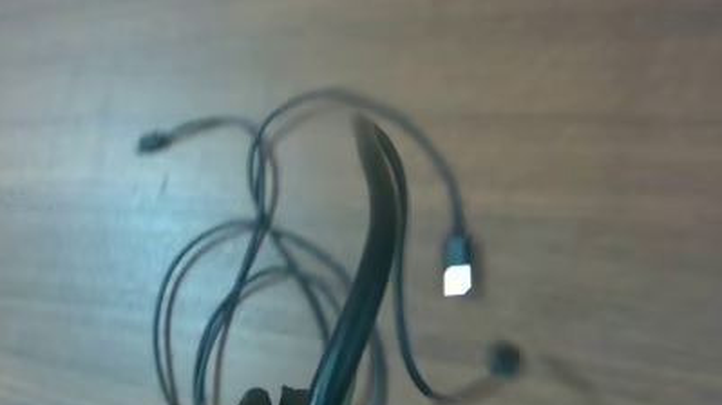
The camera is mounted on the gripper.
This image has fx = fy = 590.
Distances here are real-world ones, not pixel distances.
The vector from point (205,82) to point (277,132) has a length of 7.0 cm.
The vector from point (659,145) to point (125,47) has a length of 35.1 cm.
The vector from point (219,150) to point (478,290) has a length of 18.2 cm.
In this photo, of point (125,47) and point (478,290), the one closer to the camera is point (478,290).
The z-distance from the camera to point (205,82) is 39.4 cm.
Of point (659,145) and point (219,150), the one with the larger depth is point (219,150).
